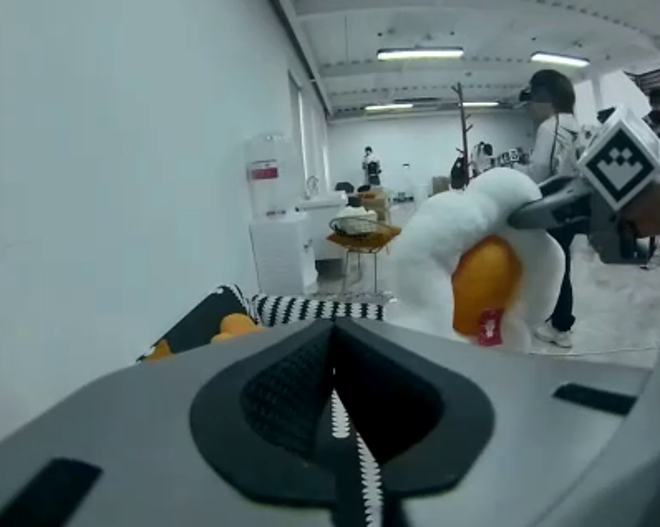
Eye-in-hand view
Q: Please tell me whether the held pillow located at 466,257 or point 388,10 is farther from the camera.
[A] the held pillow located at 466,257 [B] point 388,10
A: B
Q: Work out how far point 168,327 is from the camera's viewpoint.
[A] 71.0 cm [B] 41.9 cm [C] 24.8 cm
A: A
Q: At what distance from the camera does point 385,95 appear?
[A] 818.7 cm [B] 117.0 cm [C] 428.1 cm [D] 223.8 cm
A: C
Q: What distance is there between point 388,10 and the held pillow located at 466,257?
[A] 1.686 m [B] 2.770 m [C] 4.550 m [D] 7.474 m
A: B
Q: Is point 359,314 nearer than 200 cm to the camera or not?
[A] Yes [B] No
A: A
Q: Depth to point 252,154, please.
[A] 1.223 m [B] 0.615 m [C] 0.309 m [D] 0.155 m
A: A
